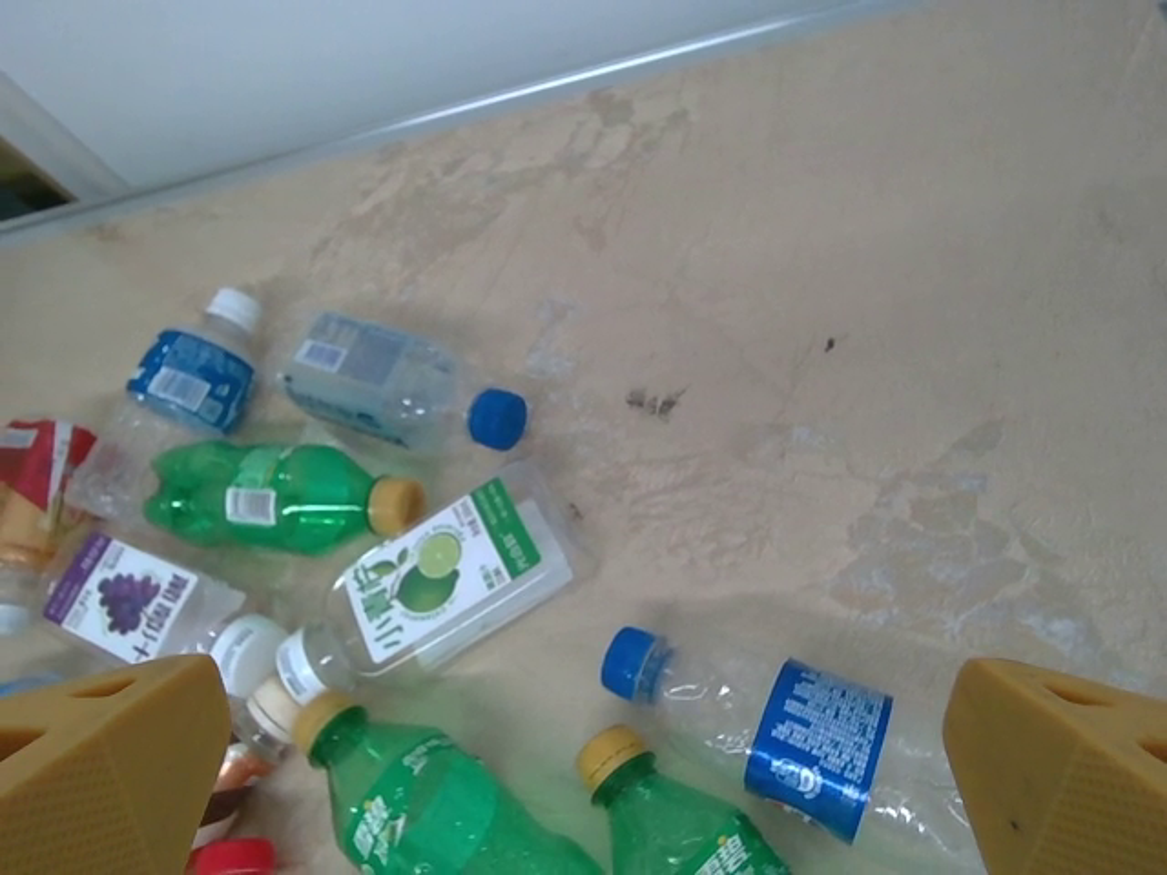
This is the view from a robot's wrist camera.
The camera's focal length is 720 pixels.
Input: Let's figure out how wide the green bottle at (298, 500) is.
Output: About 5.5 cm, judging by the image.
